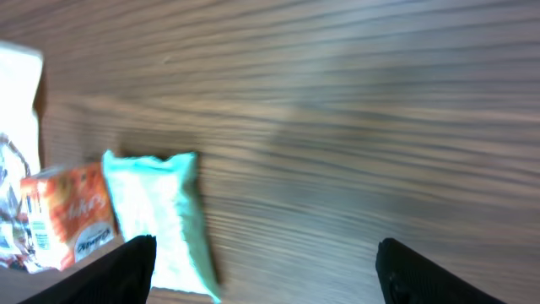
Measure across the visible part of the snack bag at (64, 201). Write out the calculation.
Physical size ≈ 7.4 cm
Edges: (56, 169), (80, 258)
Apparent size = √((80 - 56)² + (258 - 169)²) = 92 px
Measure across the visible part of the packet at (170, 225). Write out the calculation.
Physical size ≈ 6.6 cm
Edges: (121, 233), (203, 220)
Apparent size = √((203 - 121)² + (233 - 220)²) = 83 px
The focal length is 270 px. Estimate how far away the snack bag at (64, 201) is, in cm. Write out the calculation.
Distance = focal length · physical size / apparent size = 270 · 7.4 / 92 = 21.7 cm
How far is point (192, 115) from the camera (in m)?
0.195
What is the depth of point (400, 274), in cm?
7.9
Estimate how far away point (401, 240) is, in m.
0.171
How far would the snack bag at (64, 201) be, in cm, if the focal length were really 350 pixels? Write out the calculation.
Distance = focal length · physical size / apparent size = 350 · 7.4 / 92 = 28.2 cm
